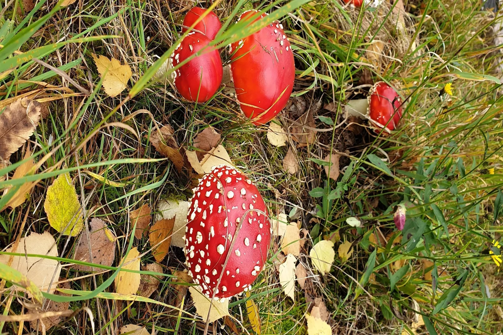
Q: Please, the length of the yellow-green leaf located at <63, 206> (millimetres)? Leave out the unit.
A: 45
Q: Length of the fly agaric mushroom located at <219, 233> (longest side) (millimetres)? Leave out the unit.
A: 104
Q: How much jaw opening does the yellow-green leaf located at <63, 206> require (millimetres)? Leave out the unit.
A: 27
Q: what depth is the fly agaric mushroom located at <219, 233> at
Measure in millimetres. Leave out the unit.
A: 301
